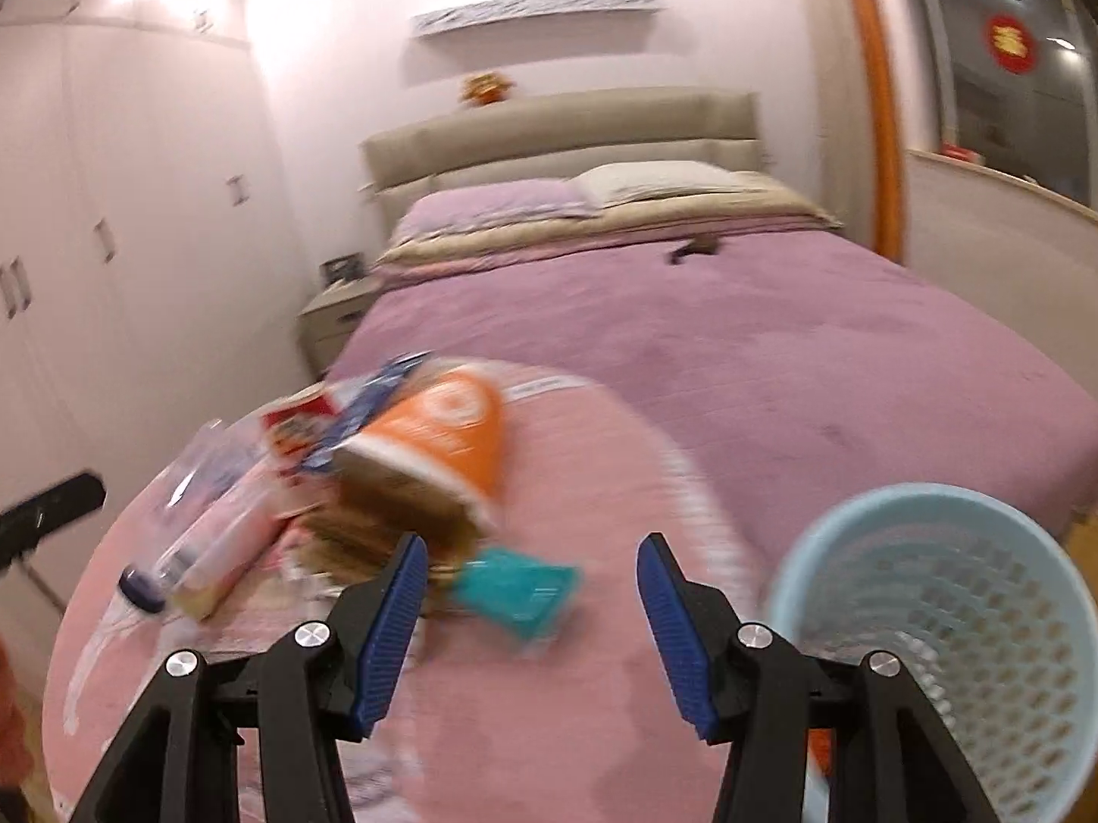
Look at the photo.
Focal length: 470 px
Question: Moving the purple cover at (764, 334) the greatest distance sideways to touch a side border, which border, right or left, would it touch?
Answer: left

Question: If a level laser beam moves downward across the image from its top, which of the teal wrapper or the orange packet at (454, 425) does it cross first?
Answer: the orange packet

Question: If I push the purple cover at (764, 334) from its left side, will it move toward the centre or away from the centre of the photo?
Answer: away from the centre

